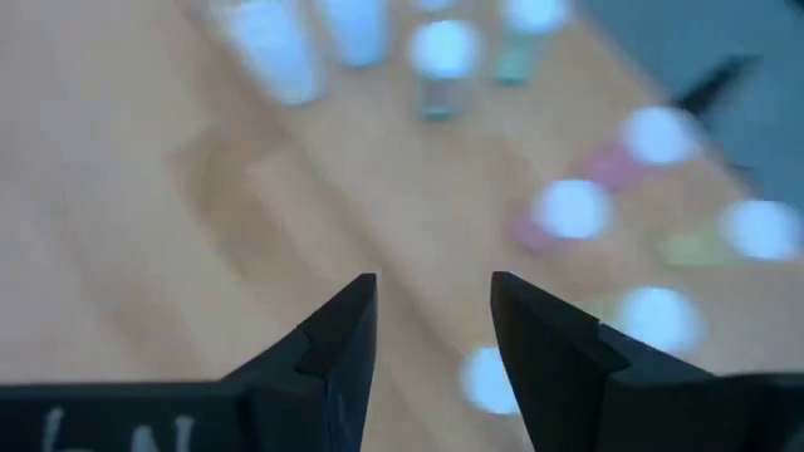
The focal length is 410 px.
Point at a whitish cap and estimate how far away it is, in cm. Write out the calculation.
Position in the image: (760, 224)
Edge pixels: (760, 200), (760, 259)
Size in pixels = 259 - 200 = 59 px
True size ≈ 2.6 cm
Depth = focal length × true size / size in pixels = 410 × 2.6 / 59 = 18.1 cm
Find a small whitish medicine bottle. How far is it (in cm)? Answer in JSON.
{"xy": [445, 39], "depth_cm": 19.3}
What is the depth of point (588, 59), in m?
0.250
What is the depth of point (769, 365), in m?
0.218
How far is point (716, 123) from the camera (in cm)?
26.4
